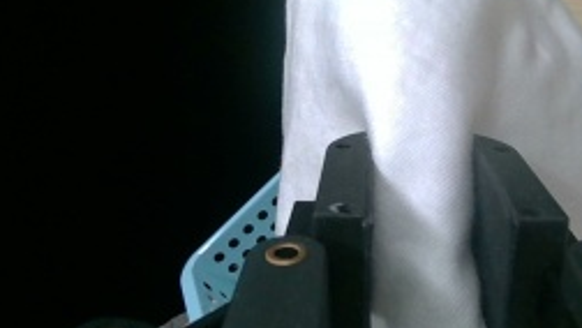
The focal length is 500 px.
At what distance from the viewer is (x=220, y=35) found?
0.932 m

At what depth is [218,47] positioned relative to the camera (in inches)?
37.07

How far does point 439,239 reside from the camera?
0.252 feet

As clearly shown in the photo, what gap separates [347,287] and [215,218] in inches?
41.37

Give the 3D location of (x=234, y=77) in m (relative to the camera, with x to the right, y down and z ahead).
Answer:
(-0.105, -0.166, 0.976)

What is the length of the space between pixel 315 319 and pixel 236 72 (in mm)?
942

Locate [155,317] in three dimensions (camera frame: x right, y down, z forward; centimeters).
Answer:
(-28.9, 33.4, 117.3)

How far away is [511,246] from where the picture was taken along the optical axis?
6.9 centimetres

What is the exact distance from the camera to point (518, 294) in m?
0.070

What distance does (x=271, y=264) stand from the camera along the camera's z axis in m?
0.067

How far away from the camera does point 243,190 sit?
3.599 ft

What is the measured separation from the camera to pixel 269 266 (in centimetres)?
6.7

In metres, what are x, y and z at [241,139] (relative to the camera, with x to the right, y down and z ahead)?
(-0.097, -0.050, 1.041)

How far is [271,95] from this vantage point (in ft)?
3.329

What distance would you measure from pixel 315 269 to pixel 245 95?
951 mm
